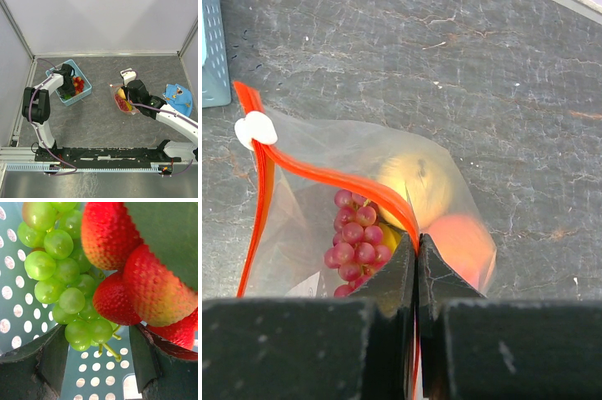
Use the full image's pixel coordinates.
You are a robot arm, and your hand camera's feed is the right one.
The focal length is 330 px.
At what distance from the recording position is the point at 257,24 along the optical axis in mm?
386

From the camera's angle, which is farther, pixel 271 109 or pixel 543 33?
pixel 543 33

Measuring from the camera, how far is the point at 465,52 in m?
0.419

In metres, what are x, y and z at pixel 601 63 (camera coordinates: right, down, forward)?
(0.286, -0.196, 0.448)

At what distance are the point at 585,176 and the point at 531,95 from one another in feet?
0.416

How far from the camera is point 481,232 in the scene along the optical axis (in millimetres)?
367

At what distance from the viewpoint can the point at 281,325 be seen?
3.3cm

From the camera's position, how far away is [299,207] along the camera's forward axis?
0.354m

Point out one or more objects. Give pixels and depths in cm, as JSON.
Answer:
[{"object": "desk", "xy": [529, 100], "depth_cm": 41.7}, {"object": "bag", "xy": [341, 150], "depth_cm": 37.3}]

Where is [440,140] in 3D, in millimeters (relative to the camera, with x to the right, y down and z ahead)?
(46, -71, 386)

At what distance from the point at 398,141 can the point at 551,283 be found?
0.795ft

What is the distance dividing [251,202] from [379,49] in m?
0.234

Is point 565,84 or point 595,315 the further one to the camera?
point 565,84

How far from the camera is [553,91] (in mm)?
425

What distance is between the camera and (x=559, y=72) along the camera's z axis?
1.422 ft

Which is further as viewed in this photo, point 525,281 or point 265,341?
point 525,281

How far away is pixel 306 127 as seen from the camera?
367 millimetres

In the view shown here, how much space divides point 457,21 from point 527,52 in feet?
0.342
